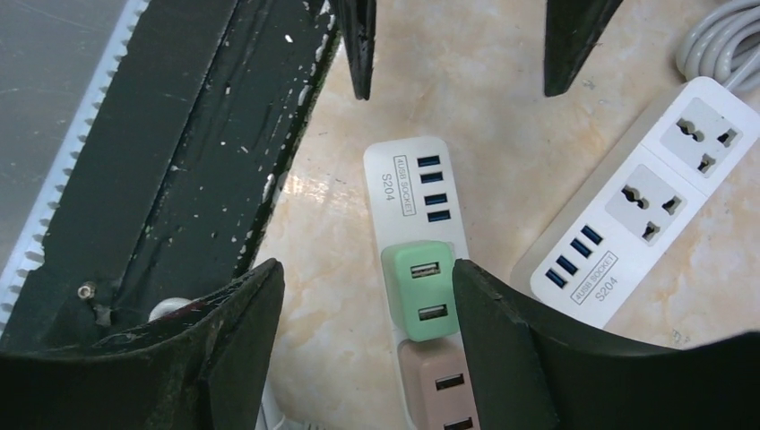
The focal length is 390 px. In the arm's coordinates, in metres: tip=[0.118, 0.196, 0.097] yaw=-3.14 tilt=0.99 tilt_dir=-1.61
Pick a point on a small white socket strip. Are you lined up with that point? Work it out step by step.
Small white socket strip: at (407, 165)
Spot straight below the gripper: (363, 268)
Gap right in the image: about 0.022 m
Gap up in the image: about 0.057 m
Image right, in the arm's axes = (cos(yaw), sin(yaw)) = (cos(-3.14), sin(-3.14)) = (-1.000, -0.002)
Image up, in the arm's axes = (-sin(yaw), cos(yaw)) = (0.002, -1.000)
Move = gap right * image right + gap up * image up = 0.022 * (-1.000, -0.002) + 0.057 * (0.002, -1.000) = (-0.022, -0.057) m
Goal = tip + move = (0.118, 0.196) + (-0.022, -0.057) = (0.096, 0.139) m
Length of the move = sqrt((-0.022)^2 + (-0.057)^2) = 0.061 m
Lined up (within 0.02 m)? 0.061 >= 0.02, so no
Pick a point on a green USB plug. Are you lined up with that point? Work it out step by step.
Green USB plug: at (418, 262)
Spot straight below the gripper: (363, 268)
Gap right in the image: about 0.020 m
Gap up in the image: about 0.003 m
Image right, in the arm's axes = (cos(yaw), sin(yaw)) = (cos(-3.14), sin(-3.14)) = (-1.000, -0.002)
Image up, in the arm's axes = (-sin(yaw), cos(yaw)) = (0.002, -1.000)
Move = gap right * image right + gap up * image up = 0.020 * (-1.000, -0.002) + 0.003 * (0.002, -1.000) = (-0.020, -0.003) m
Goal = tip + move = (0.118, 0.196) + (-0.020, -0.003) = (0.098, 0.193) m
Length of the move = sqrt((-0.020)^2 + (-0.003)^2) = 0.02022 m
Lined up (within 0.02 m)? 0.02022 >= 0.02, so no
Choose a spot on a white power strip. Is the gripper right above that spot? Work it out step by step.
White power strip: at (600, 246)
Spot straight below the gripper: (363, 268)
Gap right in the image: about 0.128 m
Gap up in the image: about 0.012 m
Image right, in the arm's axes = (cos(yaw), sin(yaw)) = (cos(-3.14), sin(-3.14)) = (-1.000, -0.002)
Image up, in the arm's axes = (-sin(yaw), cos(yaw)) = (0.002, -1.000)
Move = gap right * image right + gap up * image up = 0.128 * (-1.000, -0.002) + 0.012 * (0.002, -1.000) = (-0.128, -0.012) m
Goal = tip + move = (0.118, 0.196) + (-0.128, -0.012) = (-0.010, 0.184) m
Length of the move = sqrt((-0.128)^2 + (-0.012)^2) = 0.129 m
Lined up (within 0.02 m)? 0.129 >= 0.02, so no
